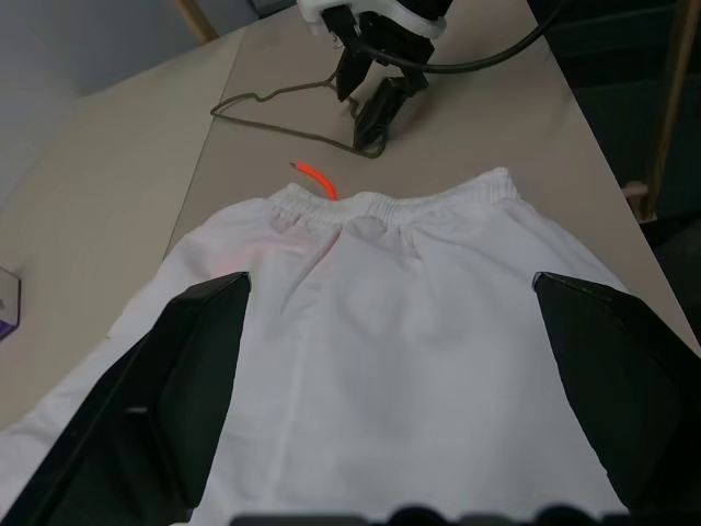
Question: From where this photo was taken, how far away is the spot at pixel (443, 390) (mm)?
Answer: The spot at pixel (443, 390) sits about 224 millimeters away.

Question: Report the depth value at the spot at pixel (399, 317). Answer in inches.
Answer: That's 9.9 inches.

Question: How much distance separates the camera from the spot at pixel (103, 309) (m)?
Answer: About 0.412 meters.

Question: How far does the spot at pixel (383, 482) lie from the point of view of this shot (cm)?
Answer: Looks like 21.0 centimeters.

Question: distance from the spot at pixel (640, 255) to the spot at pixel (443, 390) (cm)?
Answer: They're about 13.1 centimeters apart.

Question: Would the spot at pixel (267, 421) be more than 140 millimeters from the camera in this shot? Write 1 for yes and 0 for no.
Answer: 1

